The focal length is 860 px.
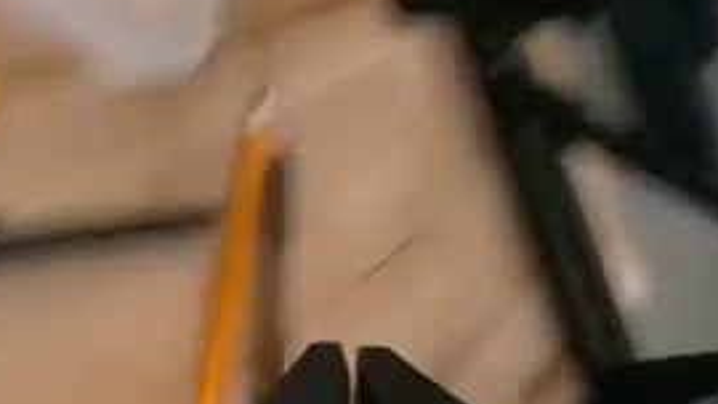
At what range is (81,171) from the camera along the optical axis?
1.007ft

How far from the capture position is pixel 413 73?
49.9cm

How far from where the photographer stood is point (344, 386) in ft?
0.299

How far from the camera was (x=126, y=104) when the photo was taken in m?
0.331

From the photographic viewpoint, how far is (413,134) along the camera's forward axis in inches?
19.02

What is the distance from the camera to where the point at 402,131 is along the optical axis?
1.551 ft

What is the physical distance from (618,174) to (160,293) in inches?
14.45

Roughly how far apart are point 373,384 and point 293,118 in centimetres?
31.7

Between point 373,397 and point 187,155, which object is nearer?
point 373,397

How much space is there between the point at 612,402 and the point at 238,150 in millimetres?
356

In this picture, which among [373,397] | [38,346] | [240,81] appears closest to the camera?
[373,397]

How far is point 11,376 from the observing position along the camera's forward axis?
0.911ft

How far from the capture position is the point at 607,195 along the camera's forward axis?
1.955 feet

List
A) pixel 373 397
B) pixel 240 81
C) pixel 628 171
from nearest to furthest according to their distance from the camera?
pixel 373 397 → pixel 240 81 → pixel 628 171

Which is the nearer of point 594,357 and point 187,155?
point 187,155

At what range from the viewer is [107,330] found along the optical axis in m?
0.310

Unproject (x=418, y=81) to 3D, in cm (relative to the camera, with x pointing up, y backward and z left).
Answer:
(6.9, -50.0, -3.3)

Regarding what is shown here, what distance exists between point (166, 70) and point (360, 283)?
134 mm

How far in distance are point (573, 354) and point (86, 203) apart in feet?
1.275

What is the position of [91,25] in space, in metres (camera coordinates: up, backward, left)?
(0.069, -0.328, 0.104)

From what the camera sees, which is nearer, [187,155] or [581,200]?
[187,155]

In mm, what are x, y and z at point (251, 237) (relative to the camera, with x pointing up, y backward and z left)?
(-15, -359, 46)

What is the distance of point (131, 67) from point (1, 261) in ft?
0.330
